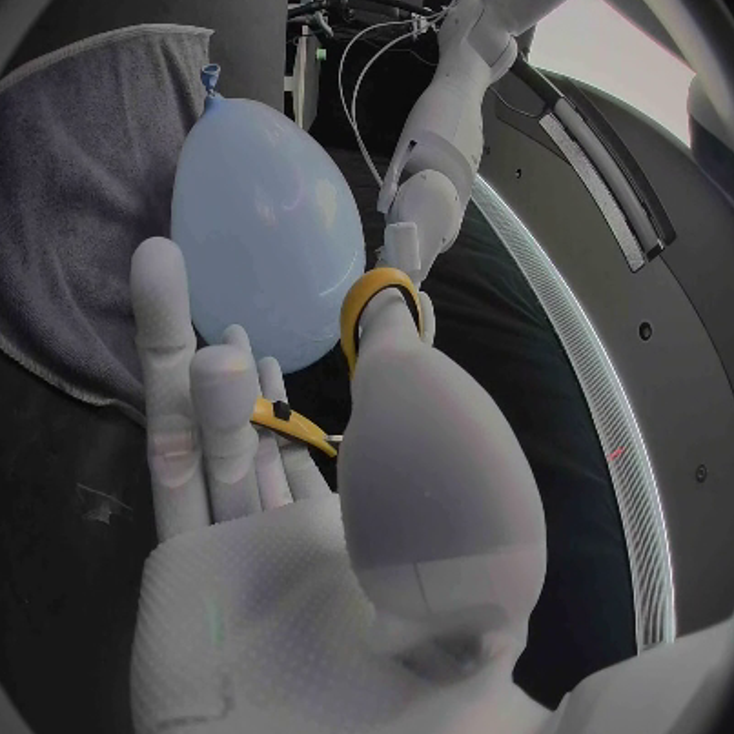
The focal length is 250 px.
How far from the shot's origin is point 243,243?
0.143 metres

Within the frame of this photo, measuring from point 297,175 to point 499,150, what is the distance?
2.404 metres

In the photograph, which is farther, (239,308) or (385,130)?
(385,130)

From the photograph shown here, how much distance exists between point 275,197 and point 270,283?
0.154ft

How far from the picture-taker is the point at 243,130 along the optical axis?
125 mm

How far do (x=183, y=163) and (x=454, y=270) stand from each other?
1464mm

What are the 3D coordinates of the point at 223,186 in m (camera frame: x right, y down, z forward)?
(-0.093, -0.098, 0.129)

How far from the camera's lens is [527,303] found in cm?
144.1

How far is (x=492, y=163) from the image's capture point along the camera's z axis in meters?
1.779

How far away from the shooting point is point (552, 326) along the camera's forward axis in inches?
54.49

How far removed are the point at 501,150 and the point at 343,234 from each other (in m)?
2.368

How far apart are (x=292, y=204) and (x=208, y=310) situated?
0.288 feet

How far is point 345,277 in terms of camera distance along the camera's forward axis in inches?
7.43

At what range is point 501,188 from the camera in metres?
1.729

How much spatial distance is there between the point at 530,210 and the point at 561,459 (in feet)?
4.633

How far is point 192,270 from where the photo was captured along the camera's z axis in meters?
0.145

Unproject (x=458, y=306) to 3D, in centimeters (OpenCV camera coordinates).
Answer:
(47.7, -25.3, 123.5)

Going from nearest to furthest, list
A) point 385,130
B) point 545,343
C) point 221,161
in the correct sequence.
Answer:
point 221,161 → point 545,343 → point 385,130

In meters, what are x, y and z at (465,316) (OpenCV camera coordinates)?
(0.509, -0.213, 1.216)

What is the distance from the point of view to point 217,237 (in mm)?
138

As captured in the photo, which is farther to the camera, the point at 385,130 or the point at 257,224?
the point at 385,130

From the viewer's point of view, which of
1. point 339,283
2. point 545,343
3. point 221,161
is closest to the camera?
point 221,161

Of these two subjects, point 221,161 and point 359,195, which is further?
point 359,195
